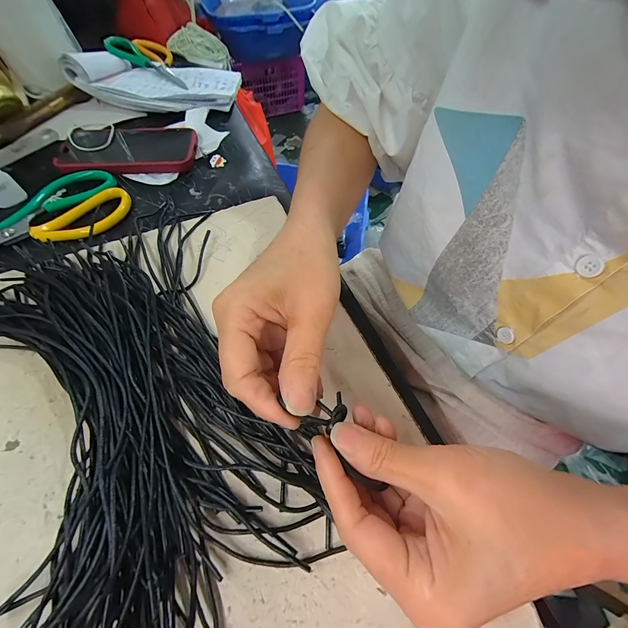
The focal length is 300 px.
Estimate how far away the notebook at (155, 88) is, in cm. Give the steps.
Endpoints: (62, 72), (236, 99)
Physical size ~ 26.9 cm
Size in pixels = sqrt((236 - 62)**2 + (99 - 72)**2) = 176 px
Distance = focal length * physical size / size in pixels = 300 * 26.9 / 176 = 45.9 cm
